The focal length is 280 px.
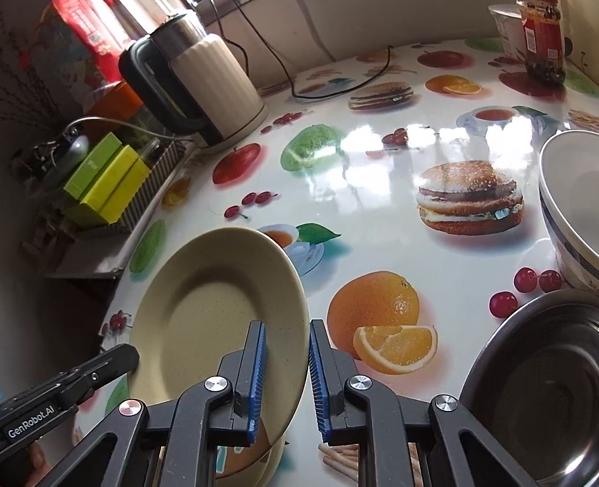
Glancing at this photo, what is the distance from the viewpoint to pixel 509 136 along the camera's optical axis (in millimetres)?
210

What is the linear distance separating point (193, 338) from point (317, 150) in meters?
0.251

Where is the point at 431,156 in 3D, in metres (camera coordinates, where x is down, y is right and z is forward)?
(-0.083, 0.127, 0.240)

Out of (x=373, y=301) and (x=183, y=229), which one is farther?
(x=183, y=229)

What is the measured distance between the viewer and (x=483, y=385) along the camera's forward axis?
0.097 metres

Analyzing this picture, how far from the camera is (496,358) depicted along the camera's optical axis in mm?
100

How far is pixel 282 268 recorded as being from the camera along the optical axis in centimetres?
13.3

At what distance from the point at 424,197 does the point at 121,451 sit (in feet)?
0.802

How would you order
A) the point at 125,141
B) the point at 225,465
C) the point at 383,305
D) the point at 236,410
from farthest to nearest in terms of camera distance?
the point at 125,141
the point at 383,305
the point at 225,465
the point at 236,410

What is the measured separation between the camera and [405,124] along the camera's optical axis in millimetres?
283

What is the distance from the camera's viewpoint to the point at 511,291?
0.145 metres

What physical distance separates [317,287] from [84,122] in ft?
1.988

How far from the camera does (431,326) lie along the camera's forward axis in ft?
0.526

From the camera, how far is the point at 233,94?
1.281 feet

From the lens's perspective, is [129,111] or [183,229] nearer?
[183,229]

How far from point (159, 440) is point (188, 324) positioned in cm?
10.3

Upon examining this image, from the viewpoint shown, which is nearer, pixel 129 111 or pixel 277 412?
pixel 277 412

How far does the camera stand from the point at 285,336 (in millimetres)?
117

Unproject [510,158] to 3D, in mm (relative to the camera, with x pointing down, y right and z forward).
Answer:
(-80, 196, 197)

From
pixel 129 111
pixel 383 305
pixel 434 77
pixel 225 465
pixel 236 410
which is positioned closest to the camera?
pixel 236 410

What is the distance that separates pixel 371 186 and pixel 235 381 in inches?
8.45

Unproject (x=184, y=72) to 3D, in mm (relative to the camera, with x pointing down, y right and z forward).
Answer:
(-253, -163, 333)

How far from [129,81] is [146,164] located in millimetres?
259
